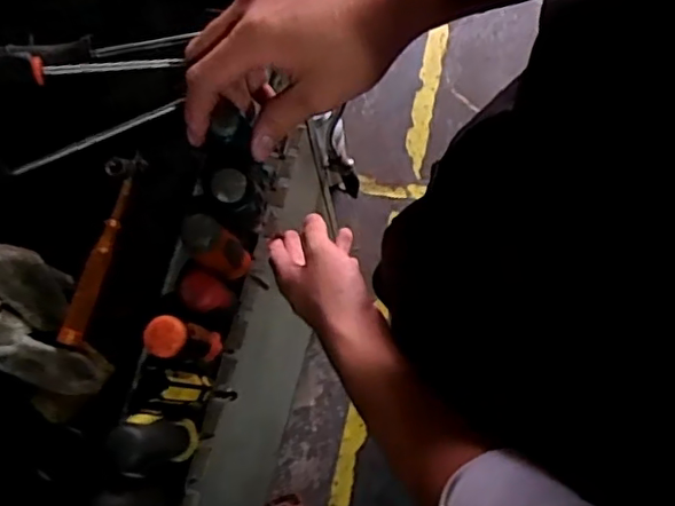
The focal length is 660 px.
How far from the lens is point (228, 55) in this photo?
347 mm

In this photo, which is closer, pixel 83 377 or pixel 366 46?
pixel 366 46

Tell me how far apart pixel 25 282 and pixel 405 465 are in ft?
0.830

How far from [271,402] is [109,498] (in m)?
0.835

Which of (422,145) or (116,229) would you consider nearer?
(116,229)

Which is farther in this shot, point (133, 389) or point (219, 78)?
point (133, 389)

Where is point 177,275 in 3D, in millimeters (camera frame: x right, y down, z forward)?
(-99, 14, 405)

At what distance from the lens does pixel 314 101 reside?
0.373 metres

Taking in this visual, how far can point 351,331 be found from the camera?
0.454 m

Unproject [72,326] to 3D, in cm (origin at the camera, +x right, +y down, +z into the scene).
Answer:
(-16.2, 4.5, 40.1)

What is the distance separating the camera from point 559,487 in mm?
345

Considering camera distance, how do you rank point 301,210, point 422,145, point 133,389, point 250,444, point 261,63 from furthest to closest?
point 422,145 → point 250,444 → point 301,210 → point 133,389 → point 261,63

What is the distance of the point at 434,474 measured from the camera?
36.0cm

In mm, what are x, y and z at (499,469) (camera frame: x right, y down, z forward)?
(86, 116, 352)

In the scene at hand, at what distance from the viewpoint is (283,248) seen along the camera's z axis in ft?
1.871

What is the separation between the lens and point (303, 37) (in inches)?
13.59

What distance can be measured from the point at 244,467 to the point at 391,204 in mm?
628

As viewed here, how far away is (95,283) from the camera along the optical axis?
16.14 inches

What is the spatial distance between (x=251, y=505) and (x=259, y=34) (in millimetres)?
1018

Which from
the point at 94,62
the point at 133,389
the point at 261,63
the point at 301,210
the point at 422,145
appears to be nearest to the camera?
the point at 261,63

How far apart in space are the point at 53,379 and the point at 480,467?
0.260 meters

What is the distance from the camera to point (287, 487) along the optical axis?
51.59 inches
